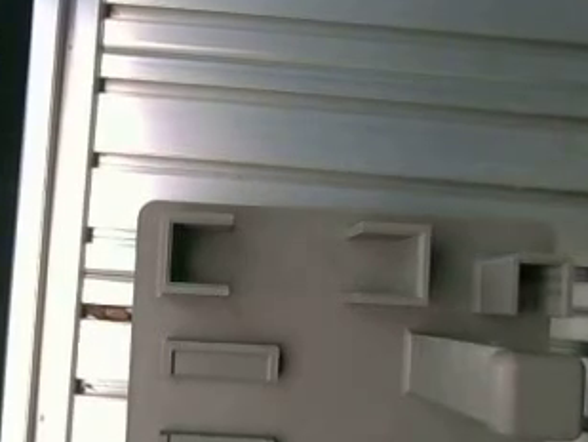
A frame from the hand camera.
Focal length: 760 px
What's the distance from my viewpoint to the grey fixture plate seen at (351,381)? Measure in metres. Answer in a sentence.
From where the picture was taken, the grey fixture plate seen at (351,381) is about 0.390m away.
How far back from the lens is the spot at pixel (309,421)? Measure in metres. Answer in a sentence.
Along the camera's viewing axis, the spot at pixel (309,421) is 0.385m out.
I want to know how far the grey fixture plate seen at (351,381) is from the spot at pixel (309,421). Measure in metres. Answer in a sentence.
The straight-line distance between the grey fixture plate seen at (351,381) and the spot at pixel (309,421) is 0.030m.
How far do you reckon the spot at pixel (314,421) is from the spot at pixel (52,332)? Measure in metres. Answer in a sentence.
The straight-line distance between the spot at pixel (314,421) and the spot at pixel (52,332) is 0.144m.
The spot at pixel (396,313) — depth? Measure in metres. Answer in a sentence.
The camera's distance to the spot at pixel (396,313) comes out to 0.397m.
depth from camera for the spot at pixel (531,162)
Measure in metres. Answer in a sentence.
Relative to the camera, the spot at pixel (531,162) sits at a depth of 0.423m.
